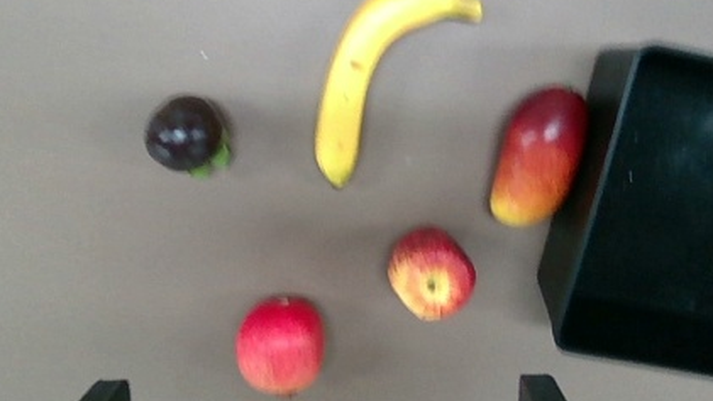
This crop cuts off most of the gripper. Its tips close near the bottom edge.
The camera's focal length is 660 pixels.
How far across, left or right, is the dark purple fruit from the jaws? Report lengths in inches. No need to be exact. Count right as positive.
-5
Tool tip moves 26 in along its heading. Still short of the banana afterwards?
No
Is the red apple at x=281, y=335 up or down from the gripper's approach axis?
down
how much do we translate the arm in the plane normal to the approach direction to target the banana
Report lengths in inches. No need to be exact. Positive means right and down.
[+2, -6]
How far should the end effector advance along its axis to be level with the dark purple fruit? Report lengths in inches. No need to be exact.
14
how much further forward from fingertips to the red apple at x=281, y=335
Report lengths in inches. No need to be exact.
14
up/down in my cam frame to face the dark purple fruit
up
